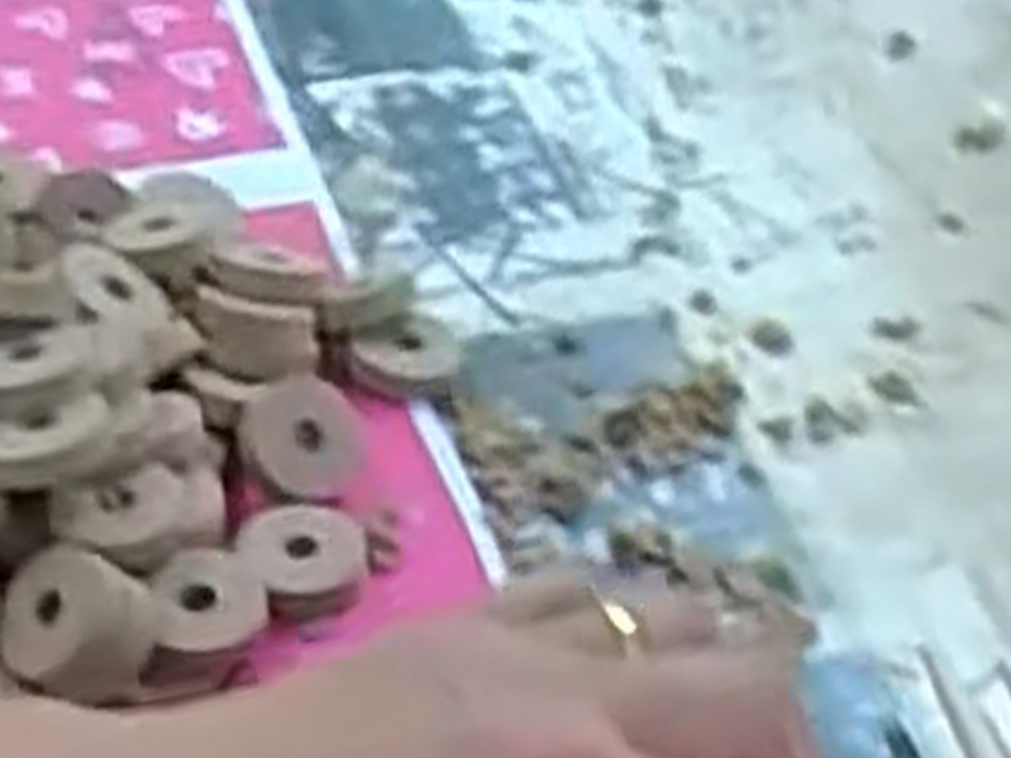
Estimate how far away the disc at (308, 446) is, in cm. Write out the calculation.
Endpoints: (236, 439), (363, 439)
Actual size ≈ 3.7 cm
Size in the image = 363 − 236 = 127 px
Focal length ≈ 1880 px
Depth = focal length × actual size / size in the image = 1880 × 3.7 / 127 = 54.8 cm
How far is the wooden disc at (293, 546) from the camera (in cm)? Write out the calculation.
Endpoints: (236, 551), (369, 551)
Actual size ≈ 3.7 cm
Size in the image = 369 − 236 = 133 px
Depth = focal length × actual size / size in the image = 1880 × 3.7 / 133 = 52.3 cm
